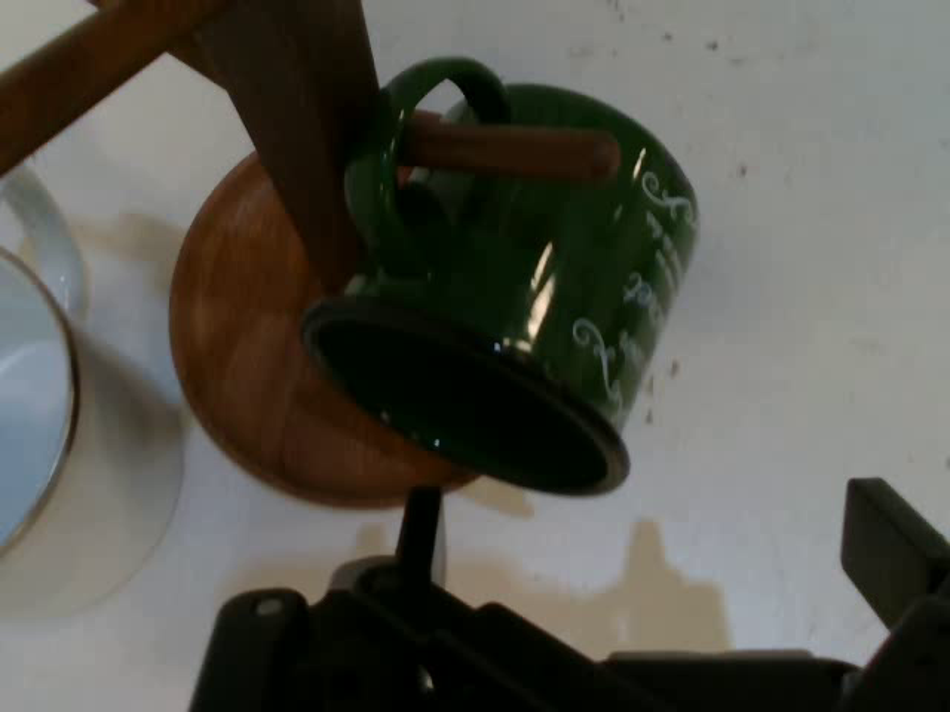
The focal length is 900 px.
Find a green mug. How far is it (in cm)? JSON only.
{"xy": [496, 327], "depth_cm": 19.7}
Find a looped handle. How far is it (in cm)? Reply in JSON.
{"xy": [24, 193], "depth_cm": 30.7}
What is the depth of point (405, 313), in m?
0.199
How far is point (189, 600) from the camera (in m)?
0.313
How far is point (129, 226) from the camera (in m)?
0.355
